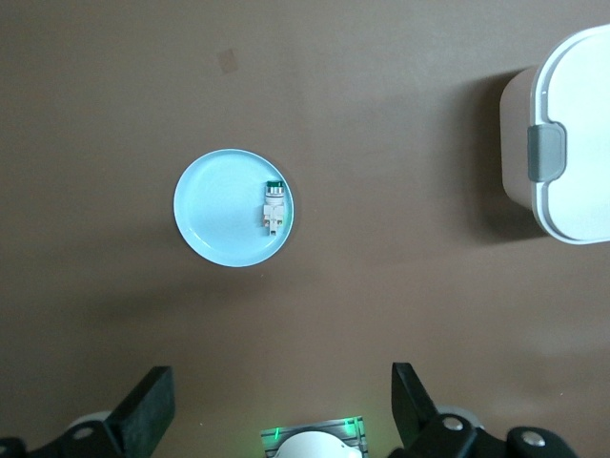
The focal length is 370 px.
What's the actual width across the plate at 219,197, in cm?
18.5 centimeters.
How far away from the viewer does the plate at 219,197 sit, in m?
0.578 meters.
